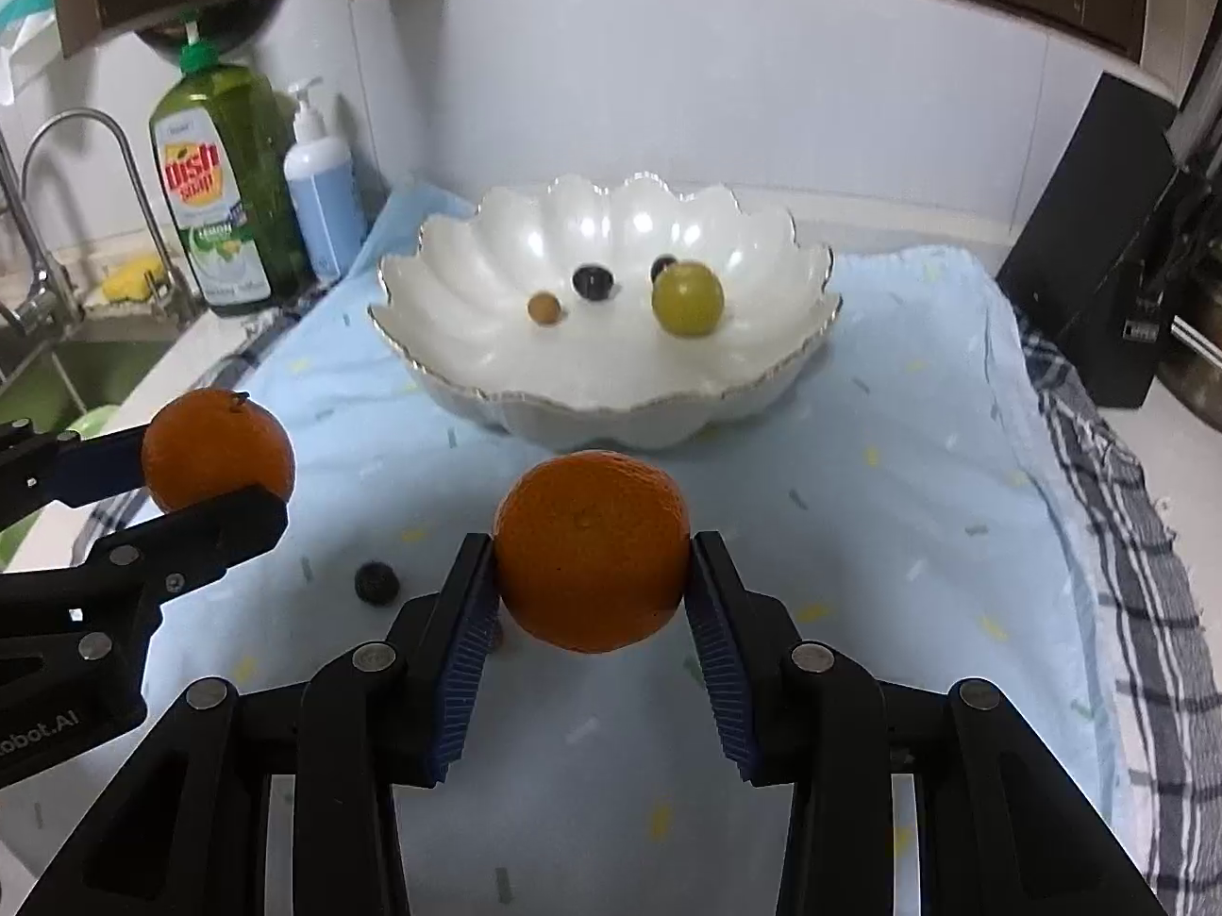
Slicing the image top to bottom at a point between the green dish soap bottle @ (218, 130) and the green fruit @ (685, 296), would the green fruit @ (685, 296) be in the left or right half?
right
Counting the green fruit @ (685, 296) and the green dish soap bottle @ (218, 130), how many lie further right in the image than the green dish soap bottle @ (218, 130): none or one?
one
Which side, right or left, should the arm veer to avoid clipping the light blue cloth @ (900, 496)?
left
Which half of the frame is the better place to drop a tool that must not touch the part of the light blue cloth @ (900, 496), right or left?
left
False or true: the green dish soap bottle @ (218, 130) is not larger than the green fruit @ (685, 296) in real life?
false
